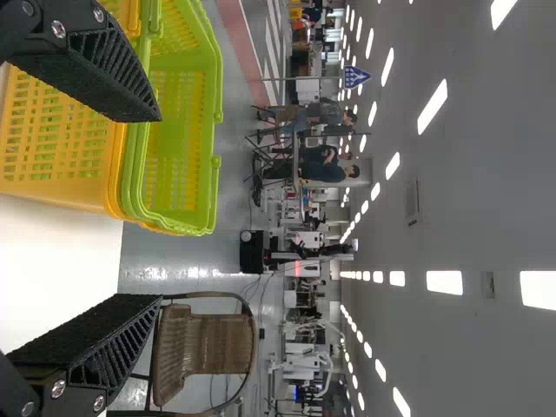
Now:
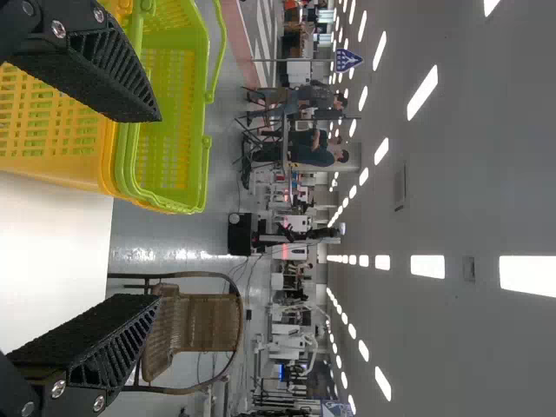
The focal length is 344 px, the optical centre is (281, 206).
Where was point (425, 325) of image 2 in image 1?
[444, 343]
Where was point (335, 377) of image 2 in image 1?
[352, 398]
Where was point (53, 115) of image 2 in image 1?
[61, 138]
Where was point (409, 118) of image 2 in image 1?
[420, 132]
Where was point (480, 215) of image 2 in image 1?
[498, 228]
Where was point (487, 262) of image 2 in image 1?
[507, 278]
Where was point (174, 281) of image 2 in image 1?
[185, 302]
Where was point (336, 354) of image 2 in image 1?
[352, 373]
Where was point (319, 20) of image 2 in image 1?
[326, 39]
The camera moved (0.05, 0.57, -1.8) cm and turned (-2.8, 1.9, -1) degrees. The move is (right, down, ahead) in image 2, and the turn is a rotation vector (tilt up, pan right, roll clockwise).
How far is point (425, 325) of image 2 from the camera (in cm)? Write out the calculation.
Match in image 1: (444, 343)
Lens distortion: small
Without the rotation = (444, 343) rotated by (2.8, -1.9, 1) degrees = (425, 325)
Disparity in x = 425 − 425 = 0 px, too small to triangulate
Depth ≈ 445.7 cm
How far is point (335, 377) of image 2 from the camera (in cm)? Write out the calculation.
Match in image 1: (352, 398)
Lens distortion: small
Without the rotation = (352, 398) rotated by (2.8, -1.9, 1) degrees = (335, 377)
Disparity in x = 335 − 335 = 0 px, too small to triangulate
Depth ≈ 835.0 cm
